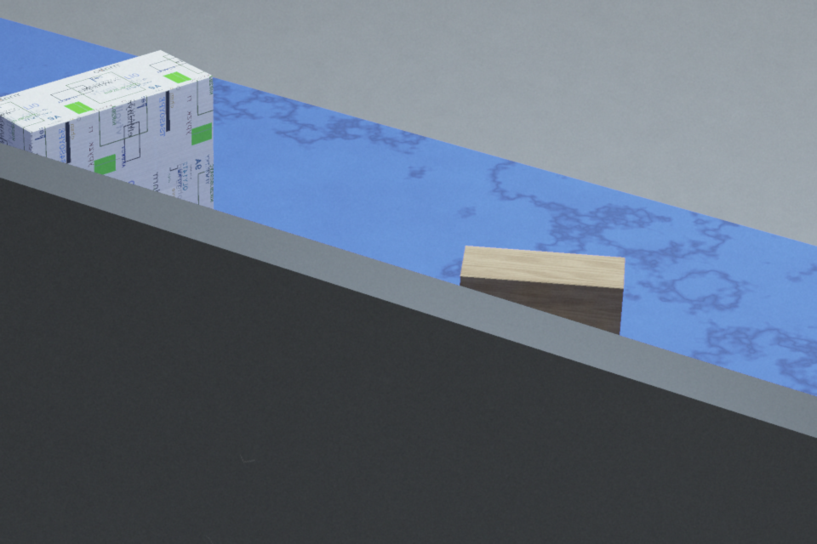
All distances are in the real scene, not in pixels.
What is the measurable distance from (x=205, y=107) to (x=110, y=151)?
0.09m

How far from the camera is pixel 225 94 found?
2.11m

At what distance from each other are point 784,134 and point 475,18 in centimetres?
73.5

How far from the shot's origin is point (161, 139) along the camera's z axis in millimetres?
1666

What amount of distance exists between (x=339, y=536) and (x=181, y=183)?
997 millimetres

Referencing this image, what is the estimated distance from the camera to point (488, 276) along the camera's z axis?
1195 mm

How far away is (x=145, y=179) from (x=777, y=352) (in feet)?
1.57

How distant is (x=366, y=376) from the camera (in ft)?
2.26

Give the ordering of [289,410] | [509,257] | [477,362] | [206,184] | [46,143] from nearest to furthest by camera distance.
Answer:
[477,362] < [289,410] < [509,257] < [46,143] < [206,184]

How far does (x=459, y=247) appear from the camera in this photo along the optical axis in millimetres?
1856

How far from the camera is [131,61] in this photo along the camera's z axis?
1695 millimetres

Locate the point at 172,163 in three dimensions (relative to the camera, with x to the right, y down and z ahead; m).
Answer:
(-0.169, -0.078, 1.682)

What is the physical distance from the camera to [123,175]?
165.4 cm

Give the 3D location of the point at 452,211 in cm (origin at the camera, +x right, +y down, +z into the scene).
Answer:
(3.6, -5.0, 191.4)

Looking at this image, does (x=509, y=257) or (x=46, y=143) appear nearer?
(x=509, y=257)

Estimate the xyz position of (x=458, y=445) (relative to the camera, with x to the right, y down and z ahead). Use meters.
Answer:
(0.014, 0.050, 0.680)

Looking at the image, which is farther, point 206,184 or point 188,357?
point 206,184

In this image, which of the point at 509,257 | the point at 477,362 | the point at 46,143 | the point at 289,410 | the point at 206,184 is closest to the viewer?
the point at 477,362

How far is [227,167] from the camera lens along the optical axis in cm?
197.3

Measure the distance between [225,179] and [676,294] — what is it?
1.310 ft

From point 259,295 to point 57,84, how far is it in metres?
0.99

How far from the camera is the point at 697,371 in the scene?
25.31 inches

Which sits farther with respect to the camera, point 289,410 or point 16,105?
point 16,105
